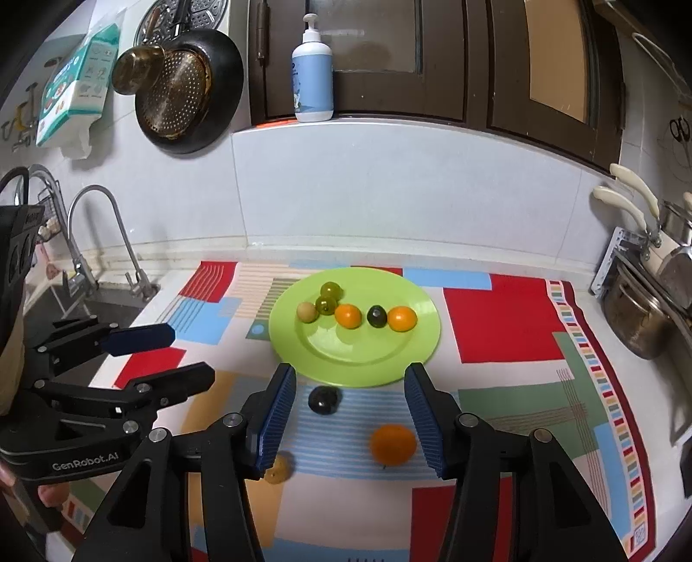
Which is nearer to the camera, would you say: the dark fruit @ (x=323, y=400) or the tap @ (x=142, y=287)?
The dark fruit.

